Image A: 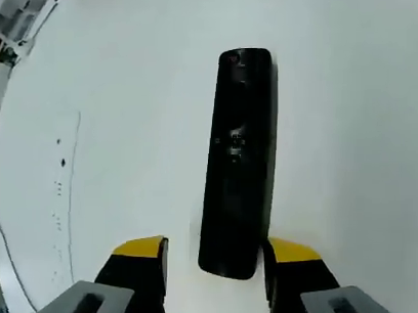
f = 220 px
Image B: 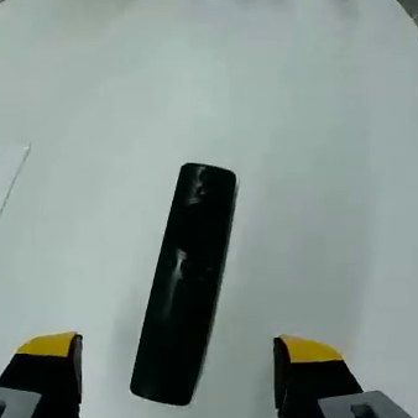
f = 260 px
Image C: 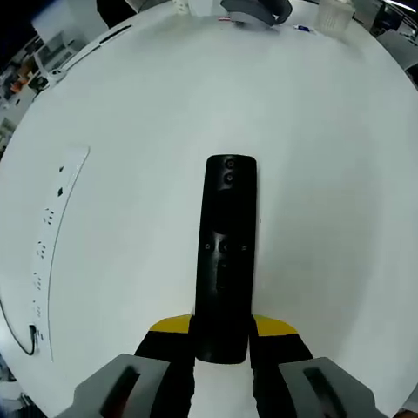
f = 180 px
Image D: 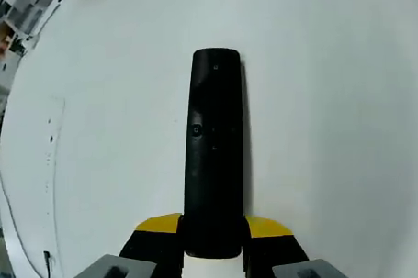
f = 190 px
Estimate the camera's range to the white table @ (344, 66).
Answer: approx. 129 millimeters
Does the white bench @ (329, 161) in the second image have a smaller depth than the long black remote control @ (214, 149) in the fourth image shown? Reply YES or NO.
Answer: NO
